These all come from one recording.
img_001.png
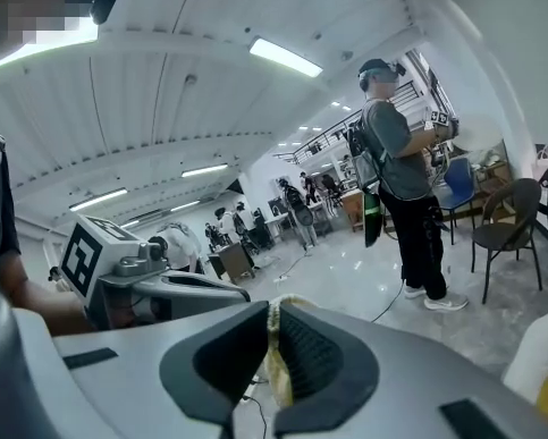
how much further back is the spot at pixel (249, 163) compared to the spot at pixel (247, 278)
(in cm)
The extra depth of the spot at pixel (249, 163) over the spot at pixel (247, 278) is 151 cm.
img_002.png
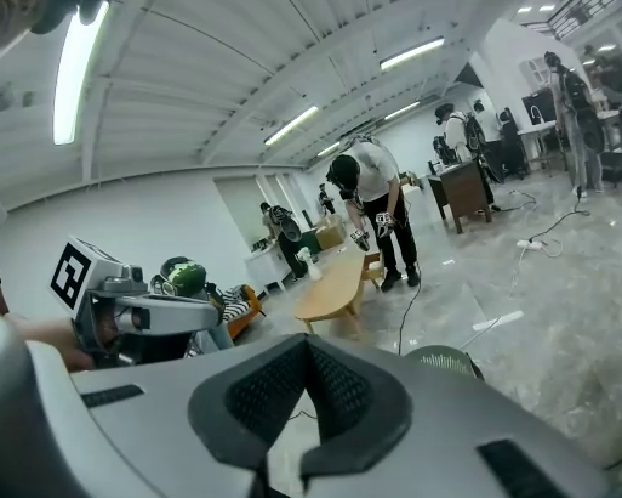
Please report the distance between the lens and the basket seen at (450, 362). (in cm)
Looking through the camera, the basket seen at (450, 362) is about 61 cm away.
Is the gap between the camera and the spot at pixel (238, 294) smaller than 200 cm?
no
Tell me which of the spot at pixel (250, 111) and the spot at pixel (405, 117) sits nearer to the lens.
Depth-wise, of the spot at pixel (250, 111) and the spot at pixel (405, 117), the nearer is the spot at pixel (250, 111).
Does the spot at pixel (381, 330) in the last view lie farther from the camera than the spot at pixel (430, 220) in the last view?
no
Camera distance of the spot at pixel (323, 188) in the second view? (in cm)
From the lens, the spot at pixel (323, 188) in the second view is about 459 cm away.
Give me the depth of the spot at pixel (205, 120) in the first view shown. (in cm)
Seen from the camera, the spot at pixel (205, 120) in the first view shown lies at a depth of 268 cm.
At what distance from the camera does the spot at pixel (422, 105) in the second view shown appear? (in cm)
The spot at pixel (422, 105) in the second view shown has a depth from the camera of 385 cm.
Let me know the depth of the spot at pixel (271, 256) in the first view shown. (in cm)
The range from the camera to the spot at pixel (271, 256) in the first view shown is 408 cm.
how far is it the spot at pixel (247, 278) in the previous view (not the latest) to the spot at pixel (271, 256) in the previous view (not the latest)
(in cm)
The real-world distance between the spot at pixel (247, 278) in the previous view (not the latest) and the spot at pixel (271, 256) in the previous view (not the latest) is approximately 95 cm.
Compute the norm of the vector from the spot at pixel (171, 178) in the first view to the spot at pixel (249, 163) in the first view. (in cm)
As the crow flies, the spot at pixel (171, 178) in the first view to the spot at pixel (249, 163) in the first view is 219 cm.
